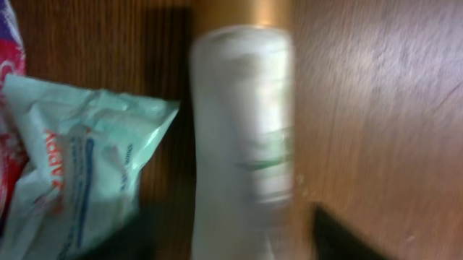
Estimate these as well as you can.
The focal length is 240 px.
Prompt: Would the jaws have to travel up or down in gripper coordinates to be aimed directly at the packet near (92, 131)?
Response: up

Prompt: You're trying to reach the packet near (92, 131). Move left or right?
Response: left

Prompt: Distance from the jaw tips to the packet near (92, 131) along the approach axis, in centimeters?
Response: 2.9cm

